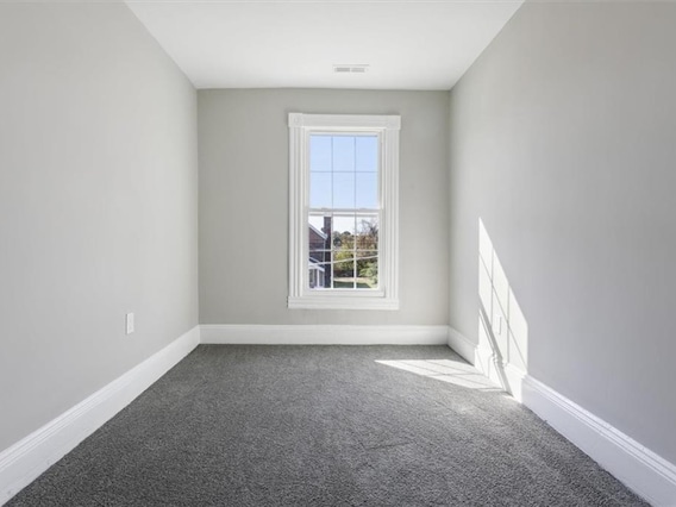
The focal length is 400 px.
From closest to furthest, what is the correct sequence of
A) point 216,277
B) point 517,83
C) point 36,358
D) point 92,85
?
point 36,358
point 92,85
point 517,83
point 216,277

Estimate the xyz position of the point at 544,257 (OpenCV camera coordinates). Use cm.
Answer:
(114, 2, 223)

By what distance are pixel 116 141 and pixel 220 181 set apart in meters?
1.51

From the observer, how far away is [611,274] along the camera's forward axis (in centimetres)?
174

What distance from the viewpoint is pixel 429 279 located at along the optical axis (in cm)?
387

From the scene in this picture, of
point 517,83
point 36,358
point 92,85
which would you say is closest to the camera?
point 36,358

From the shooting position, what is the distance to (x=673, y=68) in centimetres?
145

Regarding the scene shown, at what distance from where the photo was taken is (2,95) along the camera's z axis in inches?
58.5

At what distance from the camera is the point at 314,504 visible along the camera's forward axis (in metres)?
1.46

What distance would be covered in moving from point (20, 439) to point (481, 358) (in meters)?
2.80

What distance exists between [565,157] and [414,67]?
175 centimetres

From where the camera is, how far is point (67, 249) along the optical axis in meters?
1.85

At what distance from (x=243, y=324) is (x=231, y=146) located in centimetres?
169

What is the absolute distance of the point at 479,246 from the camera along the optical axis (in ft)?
10.2

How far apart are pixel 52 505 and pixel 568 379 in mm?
2291

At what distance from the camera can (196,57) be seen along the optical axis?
3.14 metres

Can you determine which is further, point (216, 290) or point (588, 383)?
point (216, 290)

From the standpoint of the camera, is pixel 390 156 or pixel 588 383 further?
pixel 390 156

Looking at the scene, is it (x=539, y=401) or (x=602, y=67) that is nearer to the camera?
(x=602, y=67)

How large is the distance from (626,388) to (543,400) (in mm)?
621

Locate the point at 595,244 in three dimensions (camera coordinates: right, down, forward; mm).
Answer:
(1172, -41, 1841)

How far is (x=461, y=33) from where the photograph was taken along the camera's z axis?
281 centimetres

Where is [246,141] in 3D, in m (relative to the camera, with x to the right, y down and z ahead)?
(-0.87, -1.07, 3.79)
